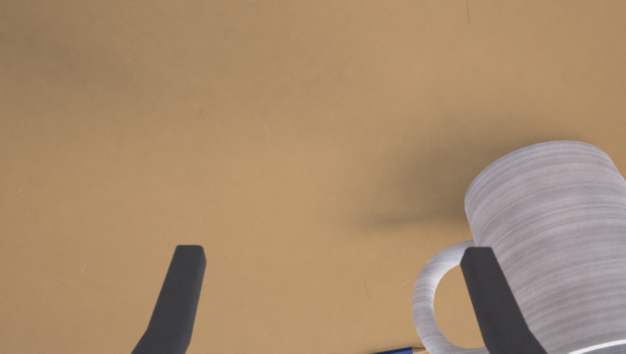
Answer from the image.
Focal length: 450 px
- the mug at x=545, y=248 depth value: 16.6 centimetres.
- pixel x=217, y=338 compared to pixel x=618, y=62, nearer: Pixel x=618, y=62.
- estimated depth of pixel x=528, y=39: 16.1 centimetres.
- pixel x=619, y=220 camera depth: 16.4 centimetres.
